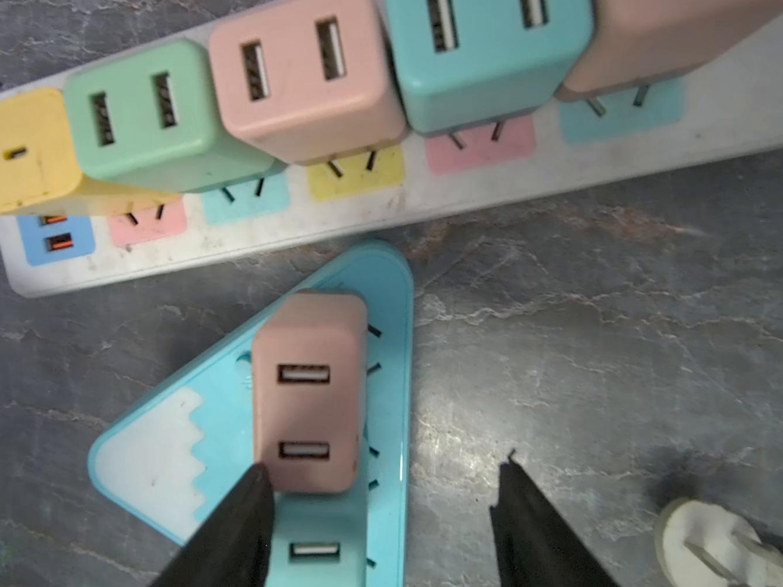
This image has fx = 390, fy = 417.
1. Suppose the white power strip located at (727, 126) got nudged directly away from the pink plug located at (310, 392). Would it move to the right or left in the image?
right
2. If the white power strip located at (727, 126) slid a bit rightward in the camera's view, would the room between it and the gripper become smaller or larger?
larger
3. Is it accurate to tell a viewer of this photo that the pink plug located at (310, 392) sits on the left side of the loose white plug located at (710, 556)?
yes
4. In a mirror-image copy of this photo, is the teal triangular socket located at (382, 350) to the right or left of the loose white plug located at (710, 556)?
right
